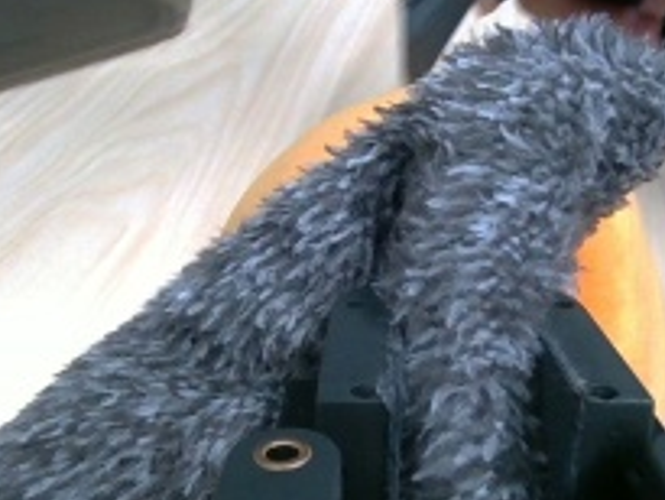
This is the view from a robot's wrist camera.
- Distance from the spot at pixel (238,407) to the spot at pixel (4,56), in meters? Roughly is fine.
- 0.27 meters.
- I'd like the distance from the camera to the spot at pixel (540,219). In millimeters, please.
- 87 millimeters.
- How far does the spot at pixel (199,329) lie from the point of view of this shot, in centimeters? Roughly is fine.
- 9 centimeters.
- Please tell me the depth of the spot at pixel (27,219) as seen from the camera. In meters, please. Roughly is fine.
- 0.26 meters.
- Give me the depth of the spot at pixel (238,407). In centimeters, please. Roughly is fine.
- 9 centimeters.
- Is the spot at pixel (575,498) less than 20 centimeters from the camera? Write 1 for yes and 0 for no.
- 1
